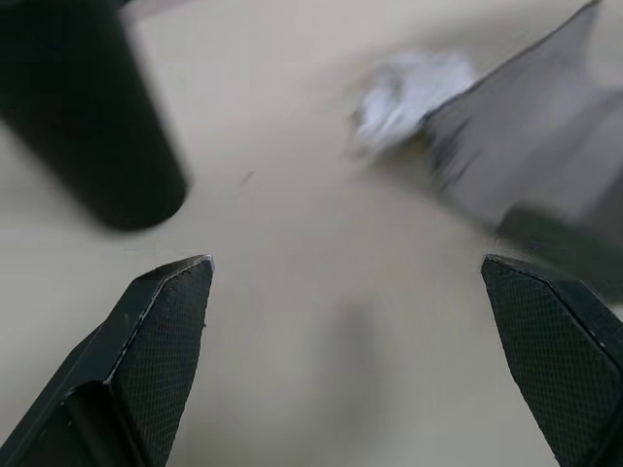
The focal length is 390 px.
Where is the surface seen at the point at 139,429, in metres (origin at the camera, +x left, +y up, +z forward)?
(0.027, -0.031, 0.061)

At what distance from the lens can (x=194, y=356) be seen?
0.09 m

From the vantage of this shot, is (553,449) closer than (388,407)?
Yes

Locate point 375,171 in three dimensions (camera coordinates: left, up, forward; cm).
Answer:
(-3.5, 3.5, 21.5)

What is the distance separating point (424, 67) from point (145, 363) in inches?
9.88

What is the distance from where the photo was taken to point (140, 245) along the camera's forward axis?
0.673 feet

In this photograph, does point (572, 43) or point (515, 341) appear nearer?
point (515, 341)

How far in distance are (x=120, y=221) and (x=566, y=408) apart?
19.8cm

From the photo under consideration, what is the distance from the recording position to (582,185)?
7.60 inches

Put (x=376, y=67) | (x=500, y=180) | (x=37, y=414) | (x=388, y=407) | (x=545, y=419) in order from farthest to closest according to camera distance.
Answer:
(x=376, y=67) → (x=500, y=180) → (x=388, y=407) → (x=545, y=419) → (x=37, y=414)

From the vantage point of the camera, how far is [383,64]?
26.2 cm

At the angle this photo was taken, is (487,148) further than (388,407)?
Yes

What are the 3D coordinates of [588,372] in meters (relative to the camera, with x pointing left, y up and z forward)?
(-0.045, -0.022, 0.062)

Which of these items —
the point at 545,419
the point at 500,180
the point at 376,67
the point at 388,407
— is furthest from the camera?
the point at 376,67

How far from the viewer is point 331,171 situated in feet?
0.72

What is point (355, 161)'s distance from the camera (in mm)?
221

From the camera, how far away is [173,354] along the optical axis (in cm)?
7.4

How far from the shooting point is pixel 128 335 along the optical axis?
6.1 centimetres

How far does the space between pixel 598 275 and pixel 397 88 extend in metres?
0.16

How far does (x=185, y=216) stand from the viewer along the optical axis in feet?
0.70

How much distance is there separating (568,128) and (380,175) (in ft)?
0.37

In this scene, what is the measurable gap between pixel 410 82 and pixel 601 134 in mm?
111

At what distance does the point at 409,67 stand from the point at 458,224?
0.13m
